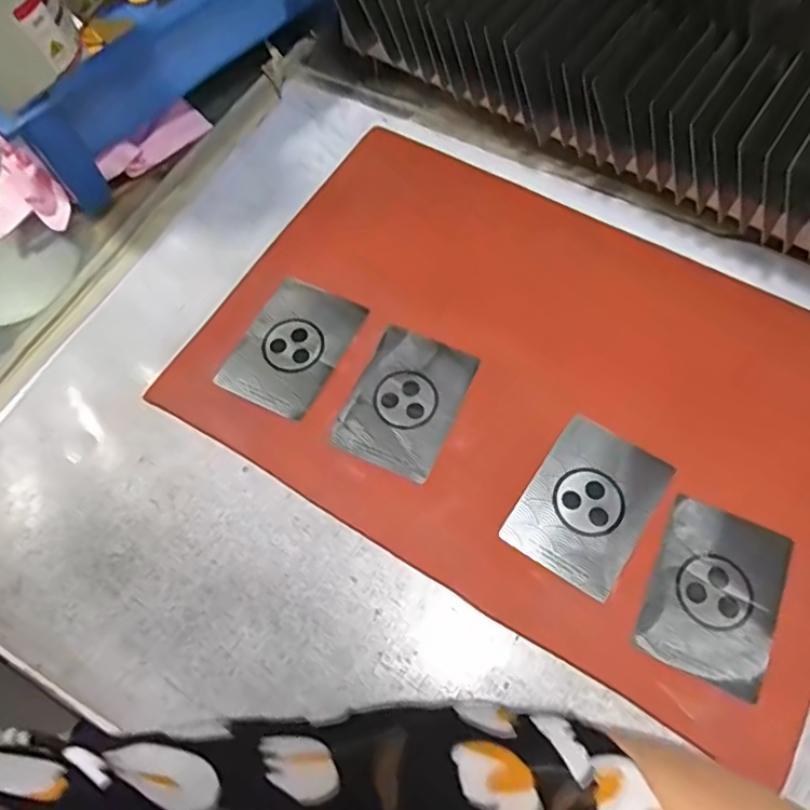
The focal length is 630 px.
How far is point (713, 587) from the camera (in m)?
0.32
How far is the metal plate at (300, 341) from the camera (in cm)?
39.0
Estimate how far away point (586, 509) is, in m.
0.34
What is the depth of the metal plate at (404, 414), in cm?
37.2
